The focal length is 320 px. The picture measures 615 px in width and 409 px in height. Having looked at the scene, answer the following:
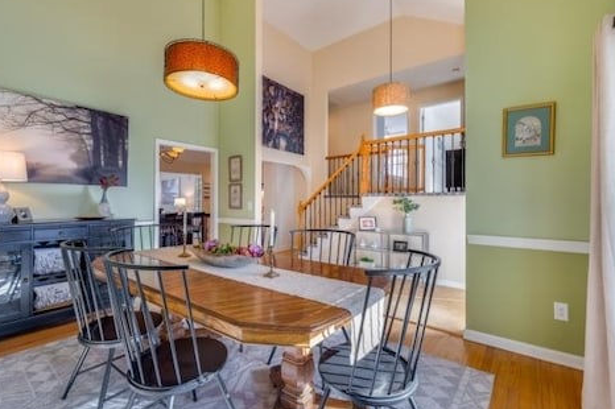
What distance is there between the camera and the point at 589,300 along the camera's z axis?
1788 millimetres

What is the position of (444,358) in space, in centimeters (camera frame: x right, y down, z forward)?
(106, 119, 253)

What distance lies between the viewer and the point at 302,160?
701 cm

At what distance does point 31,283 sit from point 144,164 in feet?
5.87

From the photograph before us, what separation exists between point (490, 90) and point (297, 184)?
5662 millimetres

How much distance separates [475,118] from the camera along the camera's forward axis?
109 inches

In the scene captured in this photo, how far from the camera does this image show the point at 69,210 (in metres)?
3.39

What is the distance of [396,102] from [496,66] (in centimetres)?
187

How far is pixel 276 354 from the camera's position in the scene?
2532 mm

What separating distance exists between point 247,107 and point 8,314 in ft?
11.2

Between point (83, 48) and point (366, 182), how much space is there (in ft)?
14.8

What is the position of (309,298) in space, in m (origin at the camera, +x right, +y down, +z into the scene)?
(0.01, 0.44, 1.49)

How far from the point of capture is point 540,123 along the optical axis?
97.1 inches

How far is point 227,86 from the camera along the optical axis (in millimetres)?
2401

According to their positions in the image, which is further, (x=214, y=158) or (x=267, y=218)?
(x=267, y=218)

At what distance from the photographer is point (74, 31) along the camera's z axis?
134 inches

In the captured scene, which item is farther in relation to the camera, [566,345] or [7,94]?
[7,94]

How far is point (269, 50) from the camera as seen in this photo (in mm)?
6165

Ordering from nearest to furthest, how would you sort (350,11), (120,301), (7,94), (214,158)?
(120,301) < (7,94) < (214,158) < (350,11)

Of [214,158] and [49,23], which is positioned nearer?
[49,23]

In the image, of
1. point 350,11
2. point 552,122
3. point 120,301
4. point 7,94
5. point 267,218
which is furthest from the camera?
point 267,218

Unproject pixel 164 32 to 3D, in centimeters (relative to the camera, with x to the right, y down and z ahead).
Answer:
(-196, -235, 422)

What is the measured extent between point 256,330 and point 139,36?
4.30 meters
